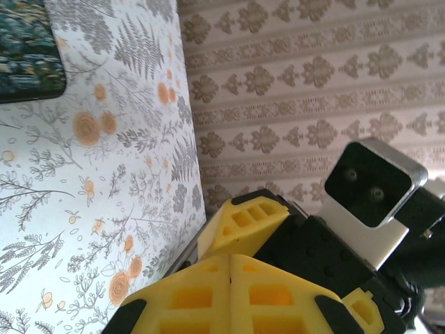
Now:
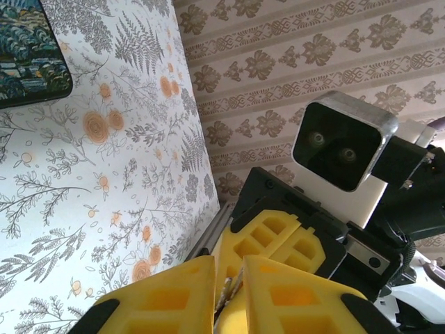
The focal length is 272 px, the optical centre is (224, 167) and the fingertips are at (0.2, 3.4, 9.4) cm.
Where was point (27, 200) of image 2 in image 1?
[3, 201]
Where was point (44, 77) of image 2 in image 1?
[37, 74]
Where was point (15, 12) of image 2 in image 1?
[12, 2]
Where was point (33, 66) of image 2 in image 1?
[25, 62]
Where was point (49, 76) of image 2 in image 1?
[41, 74]
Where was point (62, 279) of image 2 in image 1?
[32, 290]
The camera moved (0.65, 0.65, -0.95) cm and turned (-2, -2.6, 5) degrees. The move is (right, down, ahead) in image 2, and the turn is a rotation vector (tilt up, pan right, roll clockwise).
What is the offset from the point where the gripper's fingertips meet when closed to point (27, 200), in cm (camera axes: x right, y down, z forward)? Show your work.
In image 1: (3, 201)
Lens distortion: small
Corrected for the turn = (3, 201) rotated by (2, 2.6, -5) degrees = (27, 208)
Disparity in y = 208 - 200 = 8 px, too small to triangulate
Estimated depth ≈ 23.4 cm
Right of the camera ≈ -17.2 cm
Down from the camera ≈ 2.8 cm
Offset = (right, down, depth) - fingertips = (-17.2, 2.8, 23.4) - (0.2, 3.4, 9.4) = (-17.4, -0.6, 14.0) cm
Between the fingers? no
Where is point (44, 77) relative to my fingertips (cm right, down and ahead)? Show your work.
In image 1: (37, 74)
Lens distortion: small
Corrected for the turn = (37, 74) rotated by (2, 2.6, -5) degrees = (45, 82)
Disparity in y = 82 - 77 = 5 px, too small to triangulate
Estimated depth ≈ 17.1 cm
Right of the camera ≈ -11.5 cm
Down from the camera ≈ -5.7 cm
Offset = (right, down, depth) - fingertips = (-11.5, -5.7, 17.1) - (0.2, 3.4, 9.4) = (-11.7, -9.1, 7.7) cm
Between the fingers? no
